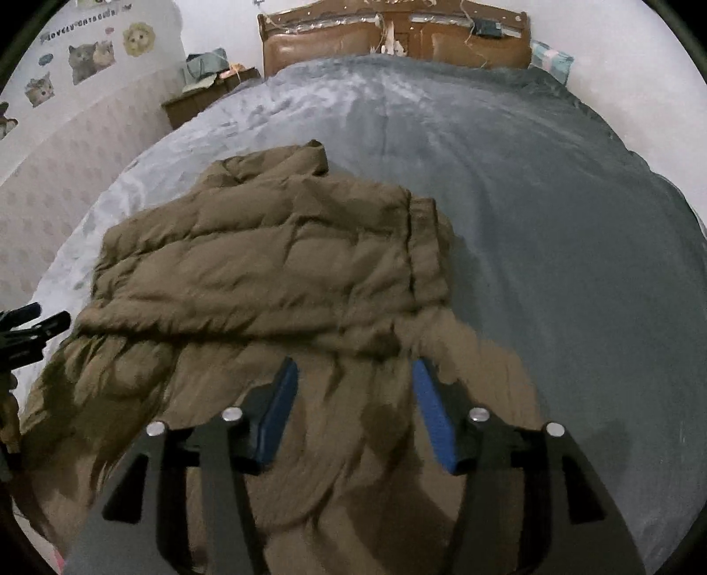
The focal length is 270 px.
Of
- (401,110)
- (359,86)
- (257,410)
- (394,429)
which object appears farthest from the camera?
(359,86)

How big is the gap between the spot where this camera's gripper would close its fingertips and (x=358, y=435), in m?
0.047

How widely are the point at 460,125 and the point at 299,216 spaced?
0.514 metres

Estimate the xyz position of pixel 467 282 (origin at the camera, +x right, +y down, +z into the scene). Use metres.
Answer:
(0.109, -0.010, 0.252)

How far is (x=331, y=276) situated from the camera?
18.6 cm

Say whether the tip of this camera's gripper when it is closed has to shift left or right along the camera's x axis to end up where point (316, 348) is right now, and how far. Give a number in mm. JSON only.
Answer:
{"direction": "left", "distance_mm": 28}

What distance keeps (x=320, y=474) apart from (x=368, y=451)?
0.099 ft

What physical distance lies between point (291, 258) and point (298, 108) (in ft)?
2.340

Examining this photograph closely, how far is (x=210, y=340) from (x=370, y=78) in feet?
3.804

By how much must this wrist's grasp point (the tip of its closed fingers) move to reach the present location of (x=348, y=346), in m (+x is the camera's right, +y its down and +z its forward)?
(-0.006, 0.000, 0.050)

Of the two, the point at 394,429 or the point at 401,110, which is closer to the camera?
the point at 394,429

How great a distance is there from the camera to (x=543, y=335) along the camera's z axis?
0.206m

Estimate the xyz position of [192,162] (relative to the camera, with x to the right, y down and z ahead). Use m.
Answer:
(-0.381, -0.303, 0.497)

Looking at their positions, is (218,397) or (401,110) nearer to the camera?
(218,397)

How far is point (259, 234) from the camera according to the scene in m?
0.203

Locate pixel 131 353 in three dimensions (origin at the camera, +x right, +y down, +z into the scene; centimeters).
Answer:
(-21.4, 5.8, 18.7)

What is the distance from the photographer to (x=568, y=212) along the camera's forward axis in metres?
0.304

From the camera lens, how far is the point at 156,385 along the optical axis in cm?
17.6

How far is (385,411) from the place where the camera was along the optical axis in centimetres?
15.3

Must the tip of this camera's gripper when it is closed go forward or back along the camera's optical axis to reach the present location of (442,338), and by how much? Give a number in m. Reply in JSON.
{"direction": "forward", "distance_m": 0.030}

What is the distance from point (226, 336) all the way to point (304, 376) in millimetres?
68

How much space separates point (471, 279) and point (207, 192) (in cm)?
28.5

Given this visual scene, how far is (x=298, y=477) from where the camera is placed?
122 millimetres

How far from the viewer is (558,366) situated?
184 mm

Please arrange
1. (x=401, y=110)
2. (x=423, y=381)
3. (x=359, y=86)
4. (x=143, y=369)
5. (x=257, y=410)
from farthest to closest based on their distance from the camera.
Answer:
(x=359, y=86)
(x=401, y=110)
(x=143, y=369)
(x=423, y=381)
(x=257, y=410)

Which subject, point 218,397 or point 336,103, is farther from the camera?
point 336,103

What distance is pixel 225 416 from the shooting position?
72 millimetres
